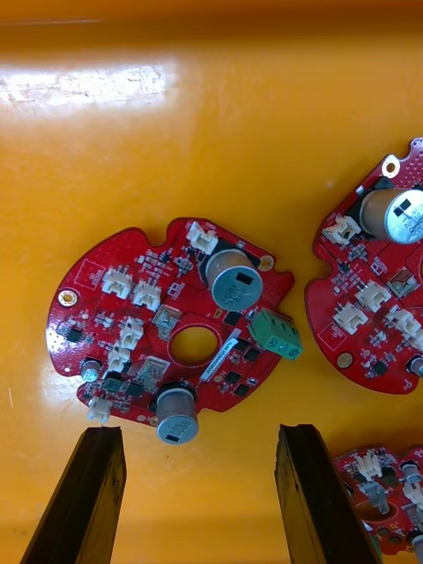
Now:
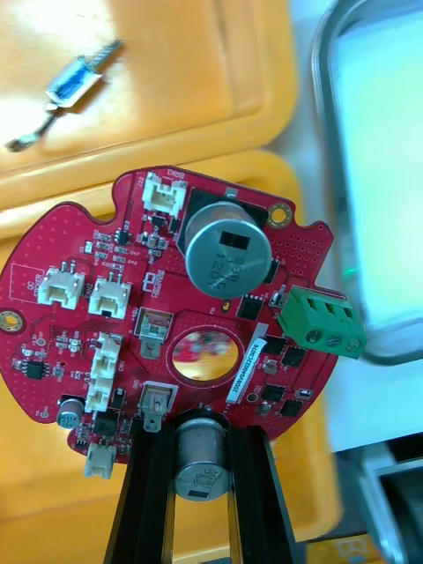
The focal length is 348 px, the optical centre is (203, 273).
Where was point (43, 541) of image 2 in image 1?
out of view
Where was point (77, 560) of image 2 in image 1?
out of view
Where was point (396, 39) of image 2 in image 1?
out of view
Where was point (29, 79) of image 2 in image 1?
out of view
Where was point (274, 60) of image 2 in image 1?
out of view
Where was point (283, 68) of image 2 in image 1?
out of view
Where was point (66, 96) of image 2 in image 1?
out of view
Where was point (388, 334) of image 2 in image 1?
out of view
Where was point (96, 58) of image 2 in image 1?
out of view
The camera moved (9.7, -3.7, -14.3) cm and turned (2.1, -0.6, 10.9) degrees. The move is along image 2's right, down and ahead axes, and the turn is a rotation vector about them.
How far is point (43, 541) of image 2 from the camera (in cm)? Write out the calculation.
Same point in image 1: out of view, so can't triangulate
Depth by eye ≈ 31.3 cm
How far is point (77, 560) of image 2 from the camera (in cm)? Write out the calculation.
Same point in image 1: out of view, so can't triangulate
Depth by eye ≈ 29.5 cm
